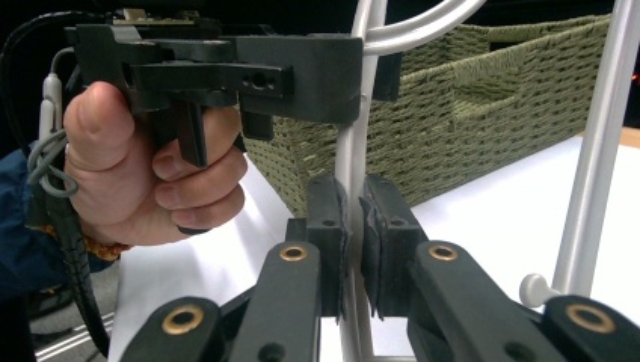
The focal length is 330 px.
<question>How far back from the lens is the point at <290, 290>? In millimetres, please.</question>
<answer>58</answer>
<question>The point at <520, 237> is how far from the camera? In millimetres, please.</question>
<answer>253</answer>
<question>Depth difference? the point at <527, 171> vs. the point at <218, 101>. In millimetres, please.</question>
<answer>224</answer>
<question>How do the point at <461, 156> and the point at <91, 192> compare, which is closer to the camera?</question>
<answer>point at <91, 192></answer>
